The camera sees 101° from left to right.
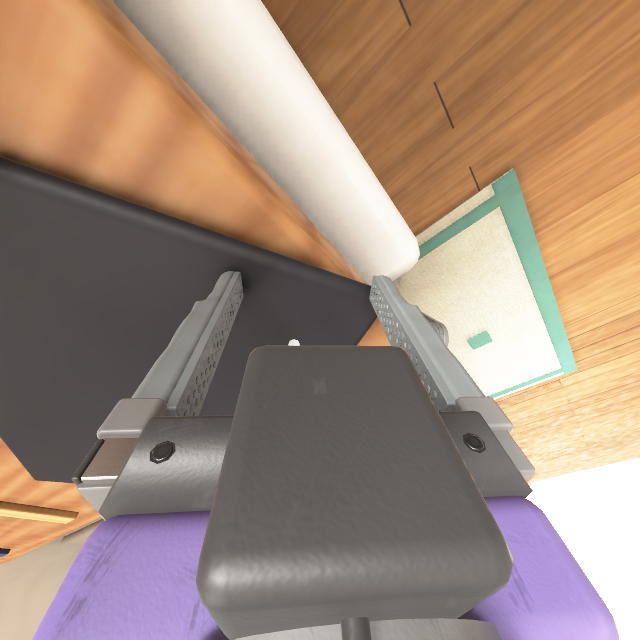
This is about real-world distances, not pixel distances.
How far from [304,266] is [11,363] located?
0.800 ft

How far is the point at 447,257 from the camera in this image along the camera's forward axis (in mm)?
1022

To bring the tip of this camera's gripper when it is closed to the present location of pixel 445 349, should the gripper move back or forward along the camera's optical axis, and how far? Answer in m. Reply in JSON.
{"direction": "back", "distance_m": 0.062}

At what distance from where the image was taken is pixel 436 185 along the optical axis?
33.73 inches

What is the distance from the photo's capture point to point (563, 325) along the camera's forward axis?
129.3 cm

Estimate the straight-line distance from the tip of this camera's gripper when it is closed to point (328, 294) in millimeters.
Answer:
15

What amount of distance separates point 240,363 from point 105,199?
0.441 ft

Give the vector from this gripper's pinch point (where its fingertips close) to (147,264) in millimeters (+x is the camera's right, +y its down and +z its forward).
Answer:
(-93, -11, -14)

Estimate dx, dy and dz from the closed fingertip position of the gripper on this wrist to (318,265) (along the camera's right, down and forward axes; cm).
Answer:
(0.7, -1.4, 0.8)

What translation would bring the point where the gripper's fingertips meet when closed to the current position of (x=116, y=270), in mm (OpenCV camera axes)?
(-112, -7, -12)

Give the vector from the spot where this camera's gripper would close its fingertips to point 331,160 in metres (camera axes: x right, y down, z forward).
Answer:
(0.016, -0.089, 0.015)

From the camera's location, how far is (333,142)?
17.7 cm

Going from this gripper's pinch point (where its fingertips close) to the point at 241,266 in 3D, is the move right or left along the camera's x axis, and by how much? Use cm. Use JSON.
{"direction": "left", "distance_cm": 3.9}

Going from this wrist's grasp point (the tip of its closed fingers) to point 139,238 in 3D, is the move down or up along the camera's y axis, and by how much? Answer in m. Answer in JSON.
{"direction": "up", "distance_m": 0.022}

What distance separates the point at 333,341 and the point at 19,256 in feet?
0.635

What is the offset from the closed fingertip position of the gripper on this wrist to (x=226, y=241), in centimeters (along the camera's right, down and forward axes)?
(-4.5, -2.3, -1.7)

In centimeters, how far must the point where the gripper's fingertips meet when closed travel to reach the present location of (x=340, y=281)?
2.1

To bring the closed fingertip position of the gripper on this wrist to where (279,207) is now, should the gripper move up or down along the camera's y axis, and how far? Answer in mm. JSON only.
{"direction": "up", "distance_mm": 44}

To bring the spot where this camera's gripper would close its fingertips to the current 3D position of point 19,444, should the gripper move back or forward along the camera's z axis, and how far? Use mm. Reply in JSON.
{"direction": "forward", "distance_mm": 128}

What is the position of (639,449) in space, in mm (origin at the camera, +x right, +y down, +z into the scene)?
(3014, 1222, 2489)
